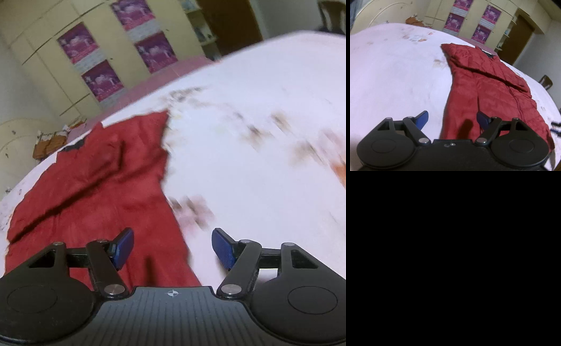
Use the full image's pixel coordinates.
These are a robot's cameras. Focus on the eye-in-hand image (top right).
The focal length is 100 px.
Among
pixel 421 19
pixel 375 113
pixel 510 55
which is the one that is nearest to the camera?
pixel 375 113

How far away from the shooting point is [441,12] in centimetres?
170.8

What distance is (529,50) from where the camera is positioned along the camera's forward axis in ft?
7.73

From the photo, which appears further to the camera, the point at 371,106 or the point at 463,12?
the point at 463,12

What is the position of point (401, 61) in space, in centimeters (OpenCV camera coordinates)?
(-12.9, -7.3, 20.8)

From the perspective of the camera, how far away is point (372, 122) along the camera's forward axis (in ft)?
0.32

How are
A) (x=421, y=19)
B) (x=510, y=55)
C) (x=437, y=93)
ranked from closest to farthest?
(x=437, y=93), (x=421, y=19), (x=510, y=55)

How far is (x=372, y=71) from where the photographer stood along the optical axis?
156 millimetres

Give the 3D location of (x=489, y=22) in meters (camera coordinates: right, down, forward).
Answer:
(0.809, -1.632, 1.829)

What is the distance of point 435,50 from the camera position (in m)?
0.31

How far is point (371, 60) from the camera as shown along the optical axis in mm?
175

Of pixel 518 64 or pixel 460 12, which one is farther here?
pixel 518 64

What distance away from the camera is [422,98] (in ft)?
0.53

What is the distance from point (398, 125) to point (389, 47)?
0.27 meters

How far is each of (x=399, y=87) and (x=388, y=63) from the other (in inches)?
3.49

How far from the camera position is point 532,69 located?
7.326 feet

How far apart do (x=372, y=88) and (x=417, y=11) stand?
1915mm

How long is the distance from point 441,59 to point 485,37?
2356mm

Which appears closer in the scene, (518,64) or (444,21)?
(444,21)

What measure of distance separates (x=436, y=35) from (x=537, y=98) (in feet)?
2.28

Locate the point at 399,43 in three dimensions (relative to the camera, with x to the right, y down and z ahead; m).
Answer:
(-0.186, -0.161, 0.270)

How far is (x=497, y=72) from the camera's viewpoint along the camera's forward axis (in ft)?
1.08

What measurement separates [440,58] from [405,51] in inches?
4.20
